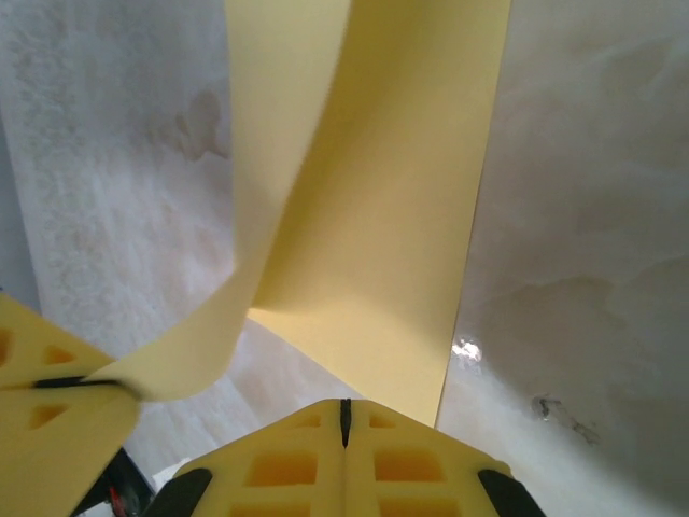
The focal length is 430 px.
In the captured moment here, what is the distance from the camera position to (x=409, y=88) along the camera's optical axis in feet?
0.329

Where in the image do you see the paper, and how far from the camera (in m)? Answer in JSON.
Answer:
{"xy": [398, 248], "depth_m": 0.112}

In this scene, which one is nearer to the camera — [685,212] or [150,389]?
[685,212]

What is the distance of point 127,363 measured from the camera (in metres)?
0.093

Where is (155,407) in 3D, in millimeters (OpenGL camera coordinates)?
(-134, -102, -297)

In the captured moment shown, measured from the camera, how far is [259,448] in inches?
2.78

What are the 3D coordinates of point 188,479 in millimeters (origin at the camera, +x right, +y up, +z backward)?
(-23, -32, -61)

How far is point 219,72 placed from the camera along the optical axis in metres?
0.156

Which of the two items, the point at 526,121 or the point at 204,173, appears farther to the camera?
the point at 204,173

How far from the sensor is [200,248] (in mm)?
195

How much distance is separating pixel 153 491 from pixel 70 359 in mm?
325

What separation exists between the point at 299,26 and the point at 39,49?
1.063 ft

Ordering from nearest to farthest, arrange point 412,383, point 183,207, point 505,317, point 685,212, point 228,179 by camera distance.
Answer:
1. point 685,212
2. point 505,317
3. point 412,383
4. point 228,179
5. point 183,207

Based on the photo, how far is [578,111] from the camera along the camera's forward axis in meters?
0.076

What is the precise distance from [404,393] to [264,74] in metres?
0.109

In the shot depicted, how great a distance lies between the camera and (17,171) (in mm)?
512

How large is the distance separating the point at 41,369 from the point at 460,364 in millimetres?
95

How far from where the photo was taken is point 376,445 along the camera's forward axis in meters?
0.071
